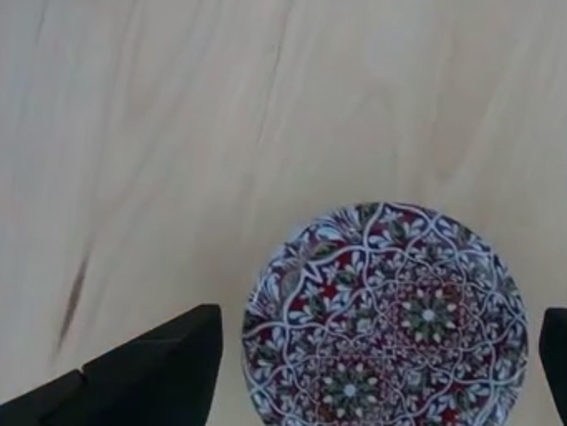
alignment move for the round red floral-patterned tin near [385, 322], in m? 0.001m right, 0.002m up
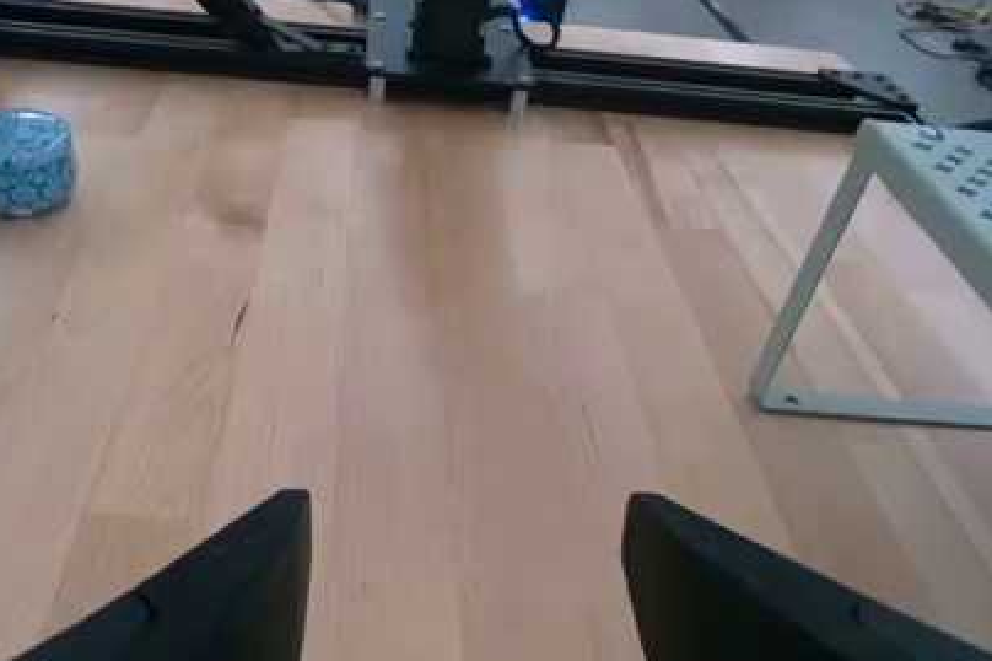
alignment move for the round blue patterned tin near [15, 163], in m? 0.213m left, 0.021m up
